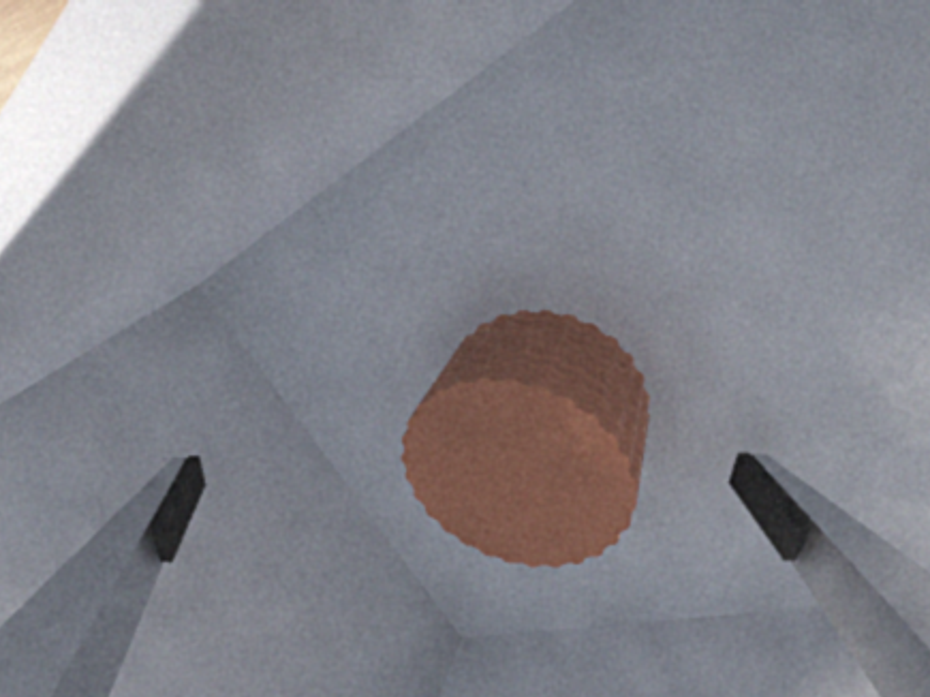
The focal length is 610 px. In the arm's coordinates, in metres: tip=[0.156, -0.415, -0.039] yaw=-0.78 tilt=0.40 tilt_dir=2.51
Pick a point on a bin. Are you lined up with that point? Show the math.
Bin: pixel (582, 174)
Going straight down, the gripper lands at: (469, 459)
Gap right in the image ≈ 0.009 m
Gap up in the image ≈ 0.044 m
Image right, in the arm's axes = (cos(yaw), sin(yaw)) = (cos(-0.78), sin(-0.78)) = (0.711, -0.703)
Image up, in the arm's axes = (-sin(yaw), cos(yaw)) = (0.703, 0.711)
Move = gap right · image right + gap up · image up = 0.009 · (0.711, -0.703) + 0.044 · (0.703, 0.711) = (0.037, 0.025) m
Goal = tip + move = (0.156, -0.415) + (0.037, 0.025) = (0.193, -0.390) m
Distance to move = √(0.037² + 0.025²) = 0.045 m
Lined up (within 0.02 m)? 0.045 ≥ 0.02, so no
